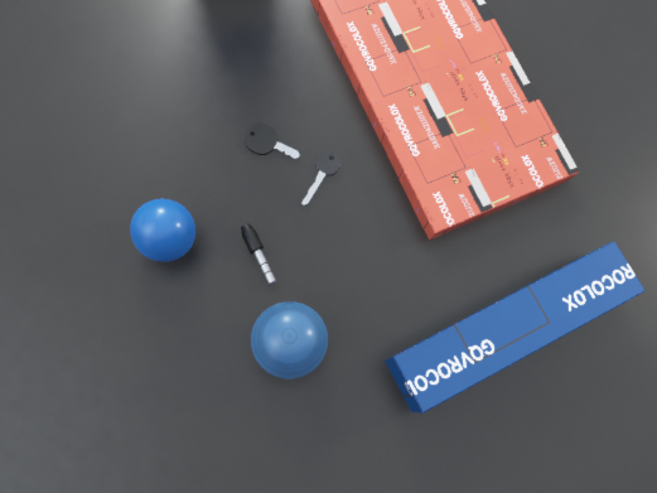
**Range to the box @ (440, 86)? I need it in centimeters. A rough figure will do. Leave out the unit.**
47

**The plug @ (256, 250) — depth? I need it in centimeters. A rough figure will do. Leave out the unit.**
44

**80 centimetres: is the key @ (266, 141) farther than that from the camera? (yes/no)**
No

